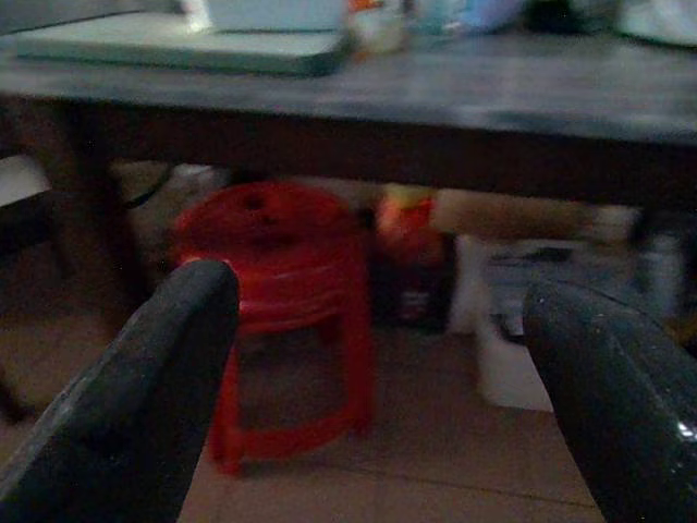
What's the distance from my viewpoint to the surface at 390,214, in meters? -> It's roughly 1.057 metres from the lens.
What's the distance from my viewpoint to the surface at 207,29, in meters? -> It's roughly 0.534 metres from the lens.
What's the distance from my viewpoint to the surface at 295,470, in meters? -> It's roughly 0.878 metres from the lens.
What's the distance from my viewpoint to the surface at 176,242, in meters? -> It's roughly 0.709 metres from the lens.
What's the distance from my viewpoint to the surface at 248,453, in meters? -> It's roughly 0.821 metres from the lens.
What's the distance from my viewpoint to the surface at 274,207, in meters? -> It's roughly 0.780 metres from the lens.
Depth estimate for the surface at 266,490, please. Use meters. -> The surface at 266,490 sits about 0.851 metres away.
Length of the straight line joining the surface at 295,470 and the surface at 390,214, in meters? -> Just about 0.592 metres.
